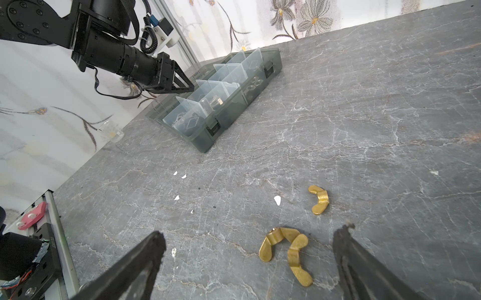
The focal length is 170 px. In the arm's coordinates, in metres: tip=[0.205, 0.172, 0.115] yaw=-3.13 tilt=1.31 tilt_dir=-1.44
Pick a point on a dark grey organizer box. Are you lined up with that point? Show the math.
Dark grey organizer box: at (206, 140)
Going straight down, the gripper lands at: (290, 282)
Gap right in the picture ≈ -0.119 m
Gap up in the picture ≈ 0.216 m
Picture right, in the arm's axes = (cos(yaw), sin(yaw)) = (cos(-3.13), sin(-3.13)) = (-1.000, -0.012)
Picture up, in the arm's axes = (-sin(yaw), cos(yaw)) = (0.012, -1.000)
Move = gap right × picture right + gap up × picture up = -0.119 × (-1.000, -0.012) + 0.216 × (0.012, -1.000) = (0.122, -0.215) m
Goal = tip + move = (0.205, 0.172) + (0.122, -0.215) = (0.327, -0.043) m
Distance to move = √(0.122² + (-0.215)²) = 0.247 m
Lined up (within 0.02 m)? 0.247 ≥ 0.02, so no
